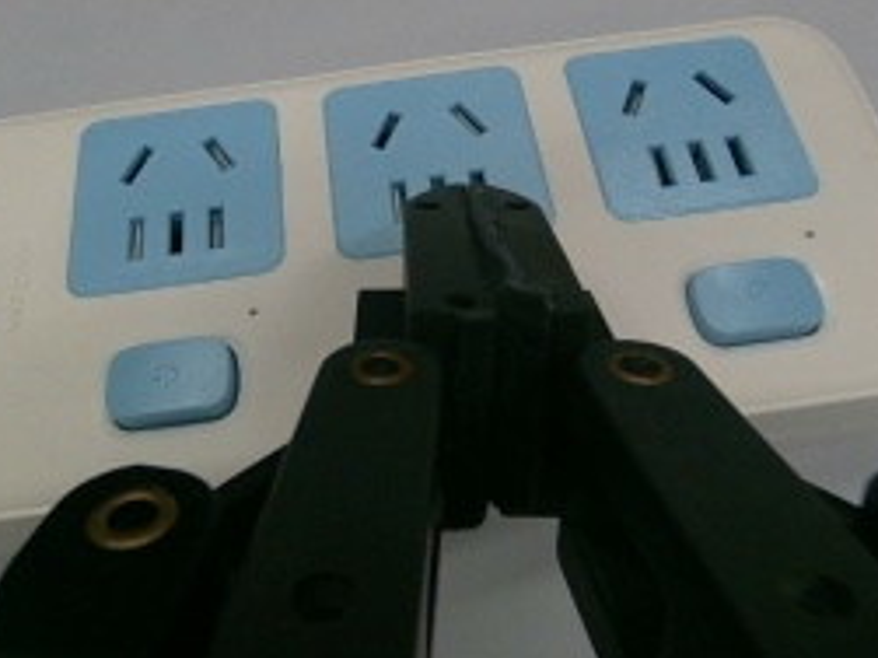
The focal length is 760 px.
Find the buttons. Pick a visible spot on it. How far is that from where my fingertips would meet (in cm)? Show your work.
Where the fingertips would meet: pixel (481, 262), depth ≈ 11.2 cm
Buttons: pixel (176, 383), depth ≈ 10.6 cm
Forward = object depth - fingertip depth = 10.6 - 11.2 = -0.6 cm
Right of the fingertips ≈ -4.3 cm
Down from the fingertips ≈ 1.7 cm
Distance = √(forward² + right² + down²) = √((-0.6)² + (-4.3)² + 1.7²) = 4.7 cm
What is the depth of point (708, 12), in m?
0.18
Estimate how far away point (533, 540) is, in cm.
12.1
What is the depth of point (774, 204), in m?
0.12
